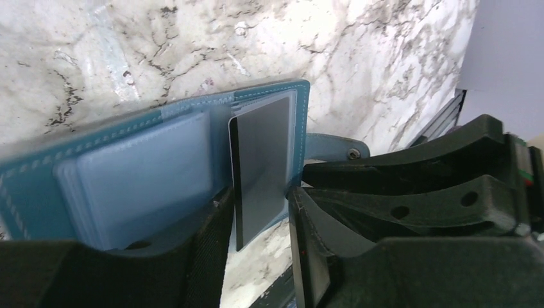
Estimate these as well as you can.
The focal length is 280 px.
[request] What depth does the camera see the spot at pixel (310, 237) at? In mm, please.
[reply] 83 mm
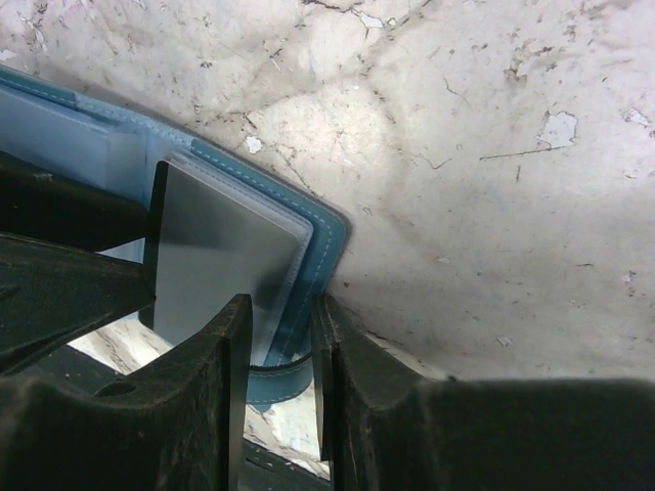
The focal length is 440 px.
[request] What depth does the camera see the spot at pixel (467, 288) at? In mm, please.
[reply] 123 mm
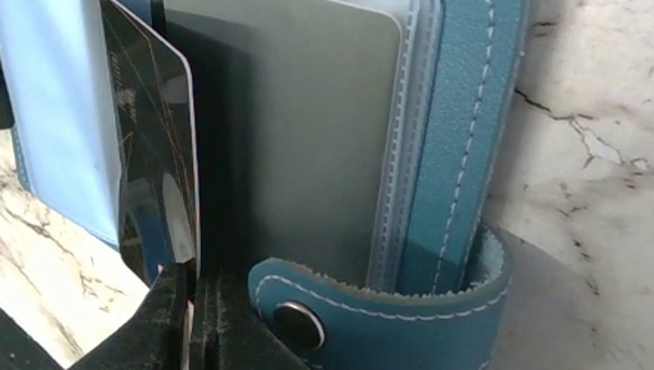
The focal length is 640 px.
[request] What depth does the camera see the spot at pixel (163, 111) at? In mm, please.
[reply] 128 mm
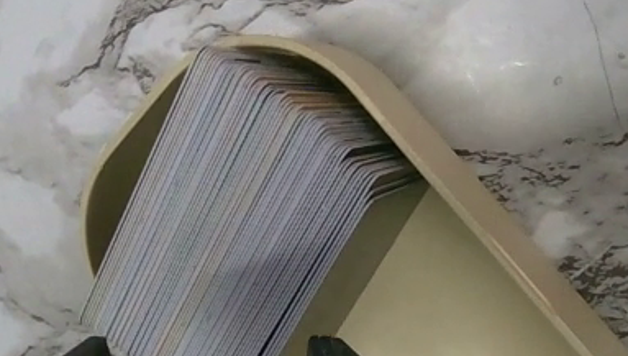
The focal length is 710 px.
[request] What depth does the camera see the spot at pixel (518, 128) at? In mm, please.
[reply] 203 mm
